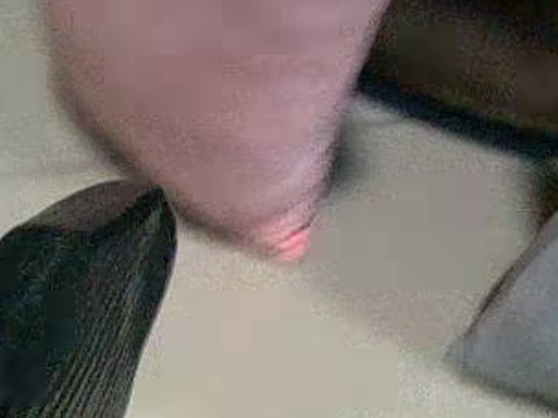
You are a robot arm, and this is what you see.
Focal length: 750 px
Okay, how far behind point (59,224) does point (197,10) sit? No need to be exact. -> 0.25 metres.
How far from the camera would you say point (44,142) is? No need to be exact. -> 0.54 metres.
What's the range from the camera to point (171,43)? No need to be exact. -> 0.35 metres.
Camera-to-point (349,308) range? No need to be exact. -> 0.51 metres.
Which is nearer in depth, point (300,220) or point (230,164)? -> Point (230,164).
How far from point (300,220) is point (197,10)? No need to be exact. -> 0.22 metres.
